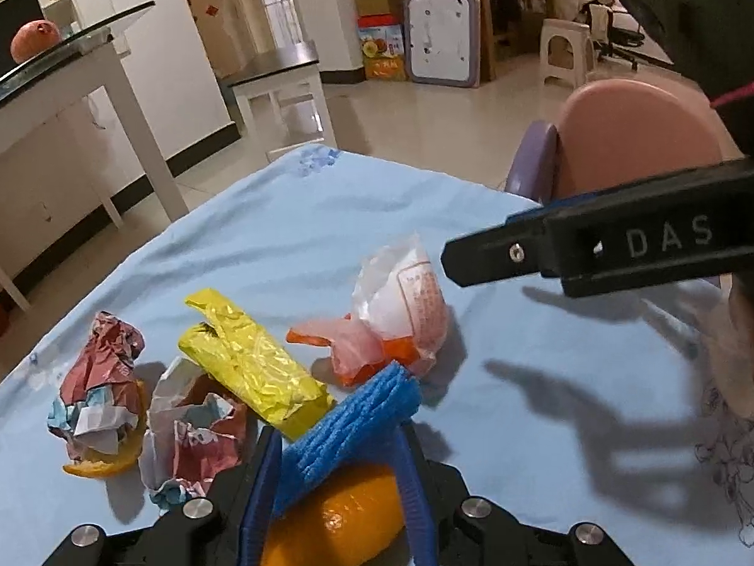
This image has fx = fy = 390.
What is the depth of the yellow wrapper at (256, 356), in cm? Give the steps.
True size: about 3.1 cm
Opposite edges: (228, 390), (273, 336)
Apparent size = sqrt((273 - 228)^2 + (390 - 336)^2) = 70 px
Distance from the camera = focal length * true size / apparent size = 390 * 3.1 / 70 = 17.3 cm
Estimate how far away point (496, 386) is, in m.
0.158
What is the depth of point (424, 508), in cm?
8.0
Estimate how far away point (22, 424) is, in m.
0.206
